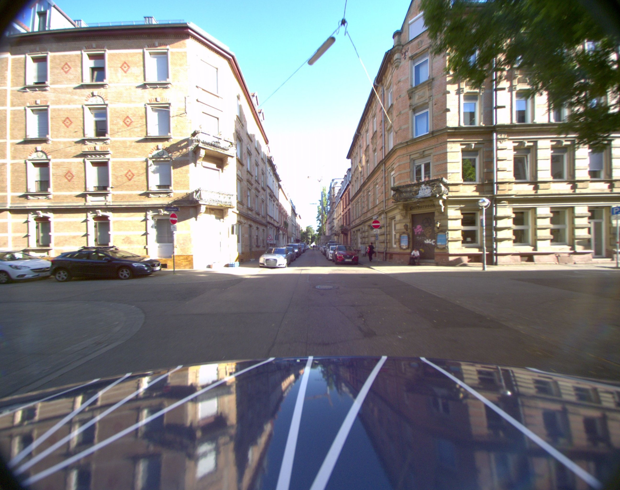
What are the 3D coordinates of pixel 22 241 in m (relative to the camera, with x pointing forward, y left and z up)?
(13.60, 18.05, 0.38)

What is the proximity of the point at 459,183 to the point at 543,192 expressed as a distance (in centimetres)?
486

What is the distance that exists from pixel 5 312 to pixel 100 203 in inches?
400

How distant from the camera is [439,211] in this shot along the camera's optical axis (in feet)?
44.4

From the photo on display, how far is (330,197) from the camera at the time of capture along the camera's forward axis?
228 feet

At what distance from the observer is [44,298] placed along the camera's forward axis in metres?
7.09

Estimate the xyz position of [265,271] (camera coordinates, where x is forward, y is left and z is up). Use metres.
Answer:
(13.92, 2.92, -1.53)

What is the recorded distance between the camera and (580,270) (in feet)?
33.3

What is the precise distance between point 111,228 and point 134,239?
1.57 m

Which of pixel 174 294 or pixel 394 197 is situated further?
pixel 394 197

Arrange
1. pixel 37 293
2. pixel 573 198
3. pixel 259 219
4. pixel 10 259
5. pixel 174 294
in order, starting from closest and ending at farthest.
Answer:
pixel 174 294 < pixel 37 293 < pixel 10 259 < pixel 573 198 < pixel 259 219

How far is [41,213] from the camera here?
531 inches

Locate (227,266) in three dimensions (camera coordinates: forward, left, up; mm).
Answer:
(14883, 5728, -1296)

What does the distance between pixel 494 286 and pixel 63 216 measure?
22729 mm

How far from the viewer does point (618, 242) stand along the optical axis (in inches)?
515

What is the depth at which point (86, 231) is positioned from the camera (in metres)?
13.5

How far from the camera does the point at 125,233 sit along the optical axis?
13531mm

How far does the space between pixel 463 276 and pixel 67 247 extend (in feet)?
72.9

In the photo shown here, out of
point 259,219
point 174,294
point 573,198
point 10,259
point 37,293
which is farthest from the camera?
point 259,219

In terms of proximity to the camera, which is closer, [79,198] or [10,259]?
[10,259]

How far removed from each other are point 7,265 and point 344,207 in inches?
1569

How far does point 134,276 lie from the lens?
1003 centimetres

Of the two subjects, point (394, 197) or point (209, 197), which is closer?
point (209, 197)
